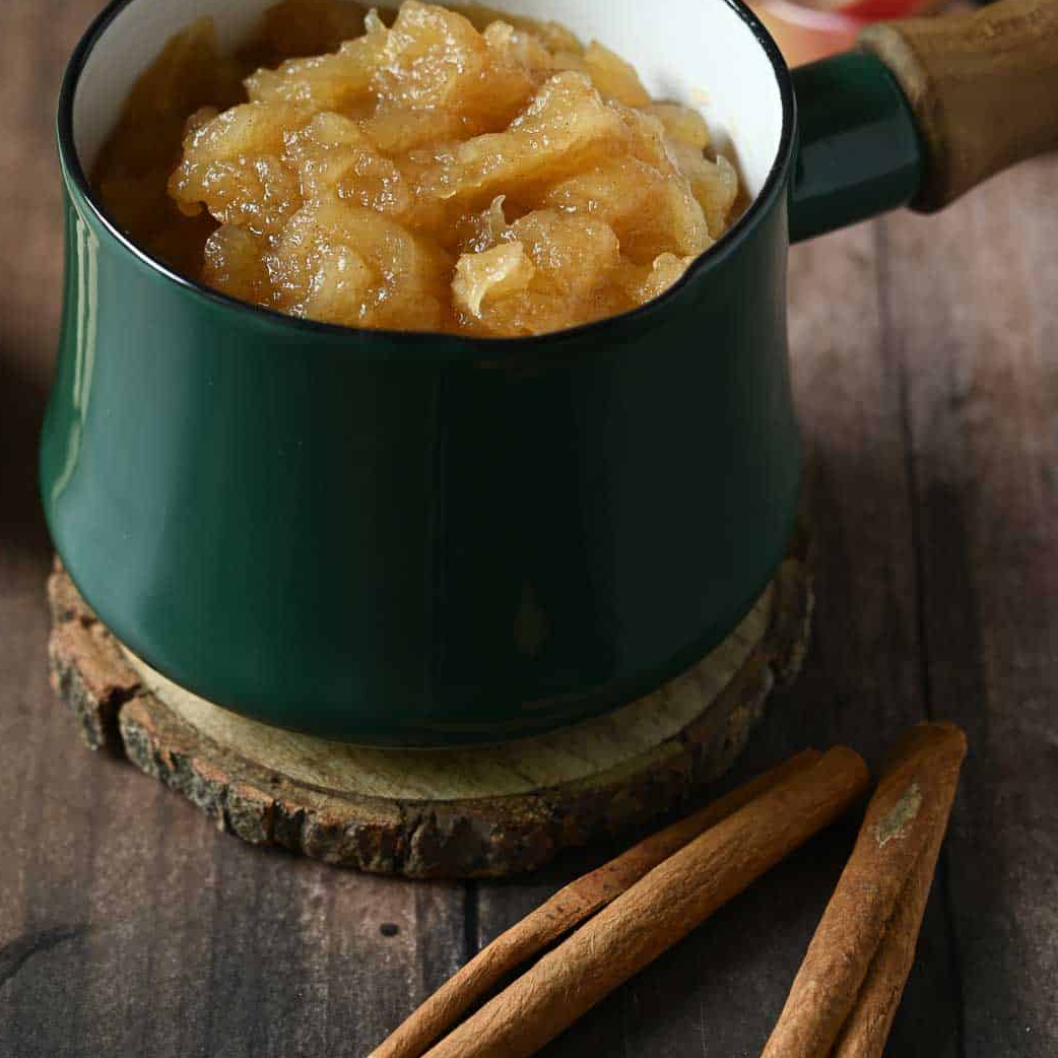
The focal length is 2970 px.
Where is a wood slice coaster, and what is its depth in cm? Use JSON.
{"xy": [432, 785], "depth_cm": 39.3}
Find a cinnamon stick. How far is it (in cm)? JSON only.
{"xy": [621, 942], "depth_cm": 37.6}
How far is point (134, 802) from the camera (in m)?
0.406
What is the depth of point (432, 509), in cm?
36.2
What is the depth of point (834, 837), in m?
0.397
